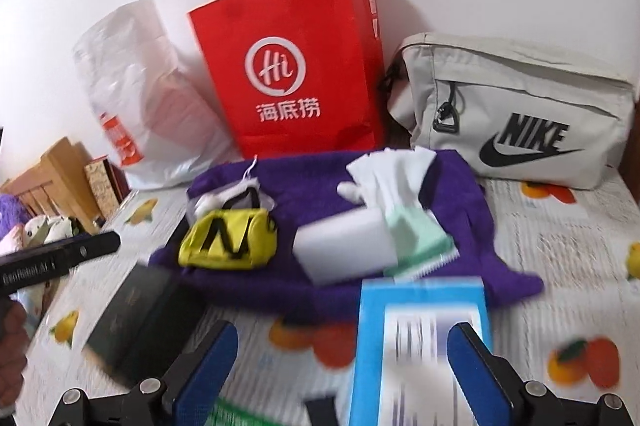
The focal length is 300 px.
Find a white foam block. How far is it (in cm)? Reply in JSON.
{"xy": [350, 244], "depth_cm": 25.1}
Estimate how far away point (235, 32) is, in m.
0.301
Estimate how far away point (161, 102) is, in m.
0.350
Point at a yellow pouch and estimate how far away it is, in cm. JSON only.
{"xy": [230, 238], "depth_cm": 32.0}
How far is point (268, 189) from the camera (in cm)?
39.9
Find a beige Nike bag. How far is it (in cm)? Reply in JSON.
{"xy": [531, 112], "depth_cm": 27.8}
